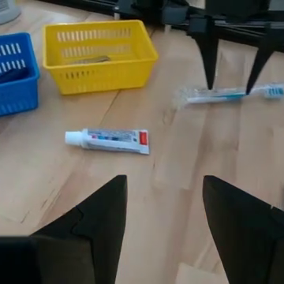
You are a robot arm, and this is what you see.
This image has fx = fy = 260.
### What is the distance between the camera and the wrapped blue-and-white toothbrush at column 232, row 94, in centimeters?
38.5

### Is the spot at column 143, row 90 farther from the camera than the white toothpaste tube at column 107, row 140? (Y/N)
Y.

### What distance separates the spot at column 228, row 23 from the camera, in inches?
11.8

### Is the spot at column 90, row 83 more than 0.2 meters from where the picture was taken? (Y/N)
Y.

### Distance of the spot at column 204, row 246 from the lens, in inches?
9.8

